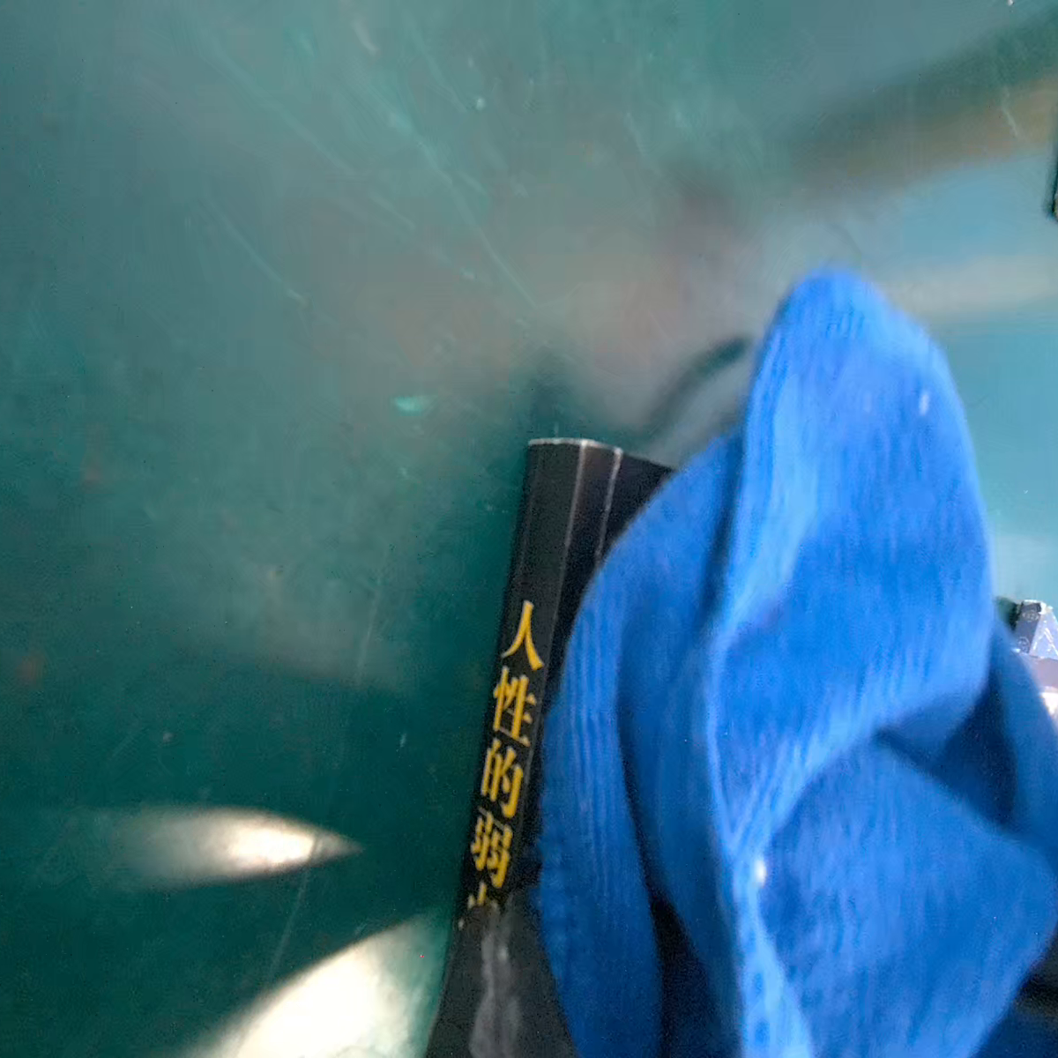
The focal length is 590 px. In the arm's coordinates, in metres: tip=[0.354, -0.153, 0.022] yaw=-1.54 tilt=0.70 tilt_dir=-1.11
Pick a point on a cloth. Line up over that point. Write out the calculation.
Cloth: pixel (808, 689)
Where the gripper would land: (502, 879)
Gap right in the image ≈ 0.022 m
Gap up in the image ≈ 0.037 m
Image right, in the arm's axes = (cos(yaw), sin(yaw)) = (cos(-1.54), sin(-1.54)) = (0.031, -1.000)
Image up, in the arm's axes = (-sin(yaw), cos(yaw)) = (1.000, 0.031)
Move = gap right × image right + gap up × image up = 0.022 × (0.031, -1.000) + 0.037 × (1.000, 0.031) = (0.038, -0.021) m
New position = tip + move = (0.354, -0.153) + (0.038, -0.021) = (0.392, -0.174) m
Length of the move = √(0.038² + (-0.021)²) = 0.043 m
Lined up before the move (within 0.02 m)? 0.043 ≥ 0.02, so no
